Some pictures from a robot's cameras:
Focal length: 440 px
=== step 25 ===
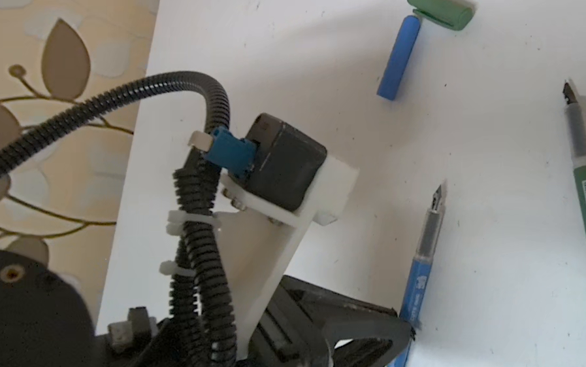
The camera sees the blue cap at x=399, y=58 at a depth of 301 millimetres.
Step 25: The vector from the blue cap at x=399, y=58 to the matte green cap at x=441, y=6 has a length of 46 millimetres.
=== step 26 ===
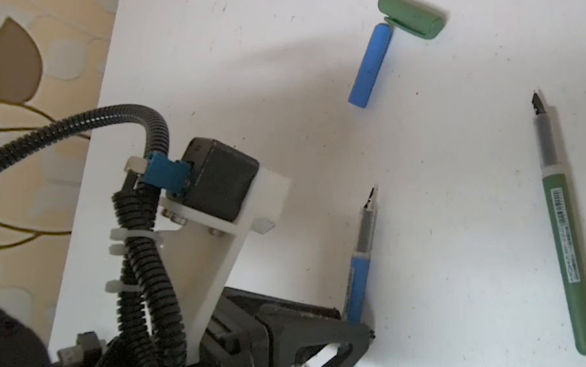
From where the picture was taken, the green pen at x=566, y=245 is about 181 millimetres away.
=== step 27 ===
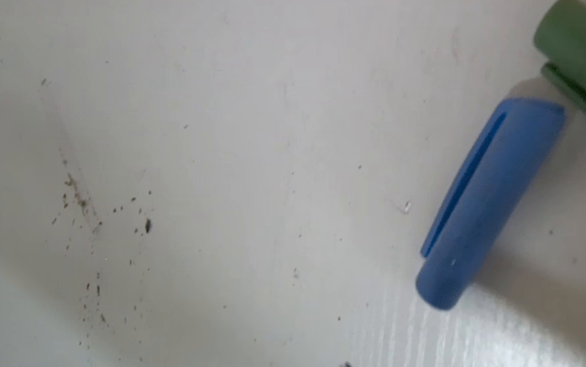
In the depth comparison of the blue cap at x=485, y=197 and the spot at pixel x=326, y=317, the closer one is the blue cap at x=485, y=197.
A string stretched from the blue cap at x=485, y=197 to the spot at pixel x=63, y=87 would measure 239 millimetres.
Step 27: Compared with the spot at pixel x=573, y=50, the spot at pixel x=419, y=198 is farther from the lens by 45 millimetres.
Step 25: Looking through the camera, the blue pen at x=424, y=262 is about 262 millimetres away.
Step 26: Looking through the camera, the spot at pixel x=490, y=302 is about 220 millimetres away.
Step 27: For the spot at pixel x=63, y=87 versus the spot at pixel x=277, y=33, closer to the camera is the spot at pixel x=277, y=33.
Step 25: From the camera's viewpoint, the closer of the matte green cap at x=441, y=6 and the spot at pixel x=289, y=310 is the spot at pixel x=289, y=310.
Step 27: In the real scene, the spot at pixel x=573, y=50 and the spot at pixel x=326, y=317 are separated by 113 millimetres, point to point.
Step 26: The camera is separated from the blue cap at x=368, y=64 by 308 millimetres.
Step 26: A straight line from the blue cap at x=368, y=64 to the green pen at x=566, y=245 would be 182 millimetres long.
